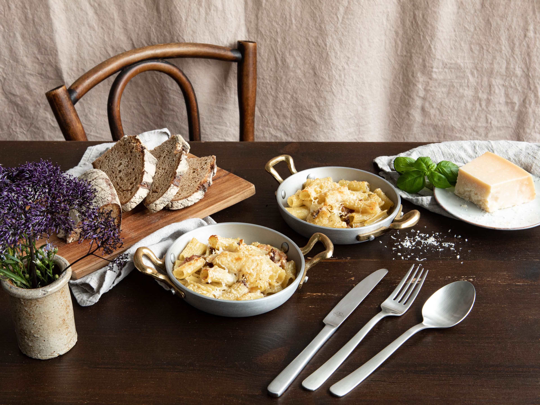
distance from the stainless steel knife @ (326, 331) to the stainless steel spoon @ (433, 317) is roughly 5 inches
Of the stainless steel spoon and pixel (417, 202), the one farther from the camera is pixel (417, 202).
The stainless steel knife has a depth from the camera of 28 inches.
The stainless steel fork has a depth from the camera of 29 inches.
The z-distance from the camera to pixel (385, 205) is 35 inches.
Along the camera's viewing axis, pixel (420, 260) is 33 inches out.
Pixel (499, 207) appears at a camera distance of 36 inches.
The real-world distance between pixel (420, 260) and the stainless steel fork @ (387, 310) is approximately 5 inches.
